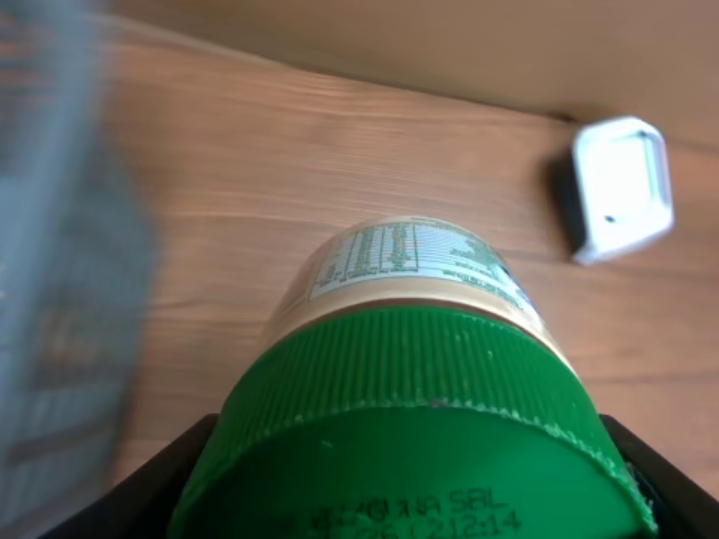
In camera coordinates, the point at (x=424, y=44) has a depth of 0.47 m.
As far as I can tell, the point at (x=48, y=23) is 0.20 m from the camera.
The Euclidean distance from the point at (x=424, y=44) to the point at (x=255, y=77) measures 0.18 m.
Looking through the camera, the point at (x=255, y=77) is about 0.51 m away.
A string stretched from the point at (x=225, y=238) to the point at (x=545, y=277) would measure 0.33 m.
In camera coordinates, the point at (x=545, y=277) has a depth of 0.50 m.
The picture puts the point at (x=547, y=204) at a depth of 0.52 m.
